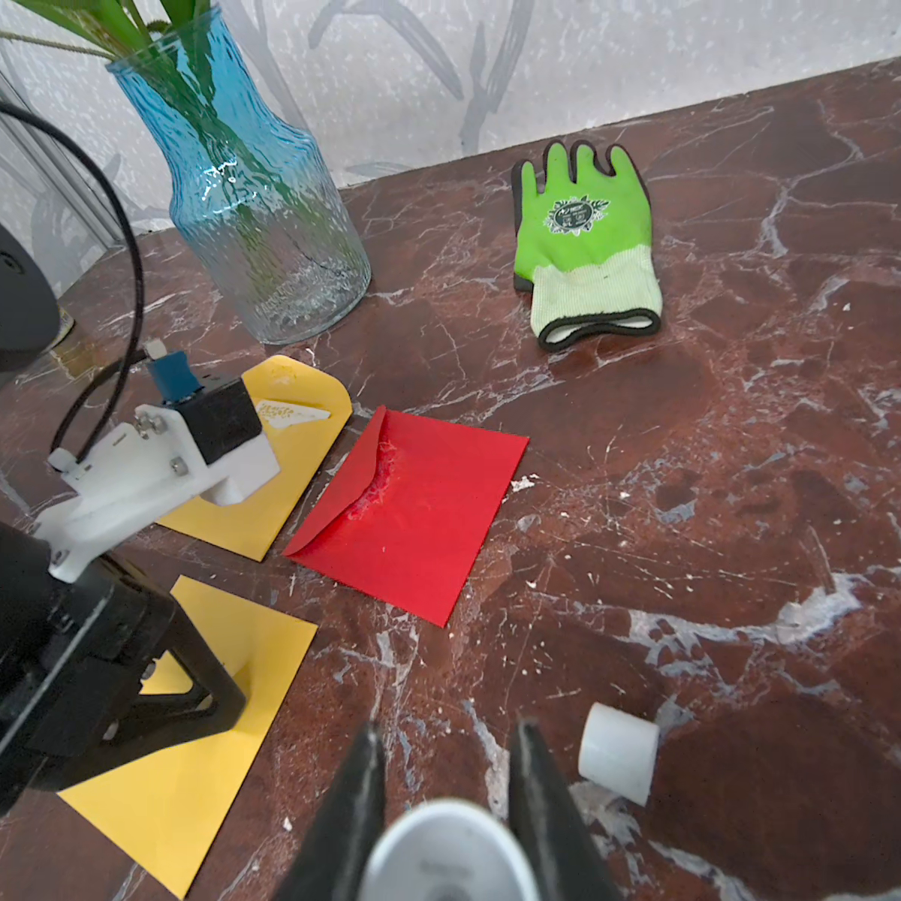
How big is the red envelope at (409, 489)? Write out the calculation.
Actual span ≈ 10.8 cm
Edge pixels: (363, 591), (441, 421)
Span in pixels = √((441 − 363)² + (591 − 421)²) = 187 px
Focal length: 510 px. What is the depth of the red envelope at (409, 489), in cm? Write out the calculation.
Depth = focal length × actual span / span in pixels = 510 × 10.8 / 187 = 29.5 cm
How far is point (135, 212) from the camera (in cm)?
77.0
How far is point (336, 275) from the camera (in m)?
0.413
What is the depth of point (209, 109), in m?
0.339
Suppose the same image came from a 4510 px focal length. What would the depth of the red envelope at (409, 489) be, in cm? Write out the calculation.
Depth = focal length × actual span / span in pixels = 4510 × 10.8 / 187 = 260.5 cm
